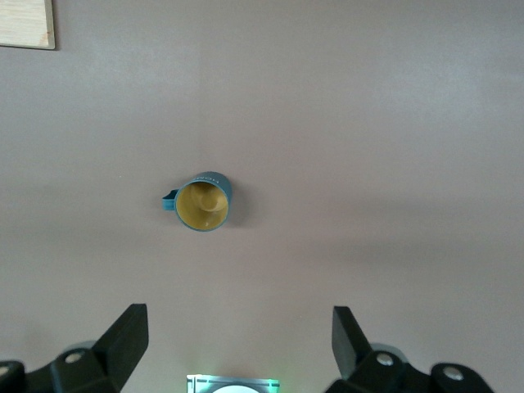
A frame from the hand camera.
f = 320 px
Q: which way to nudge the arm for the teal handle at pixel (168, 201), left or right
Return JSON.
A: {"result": "left"}
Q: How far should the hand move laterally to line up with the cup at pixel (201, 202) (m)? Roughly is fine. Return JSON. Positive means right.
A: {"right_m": -0.10}
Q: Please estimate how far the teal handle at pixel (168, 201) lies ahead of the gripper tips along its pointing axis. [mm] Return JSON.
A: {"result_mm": 335}
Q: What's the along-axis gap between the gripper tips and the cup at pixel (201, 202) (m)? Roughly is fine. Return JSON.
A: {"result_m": 0.40}
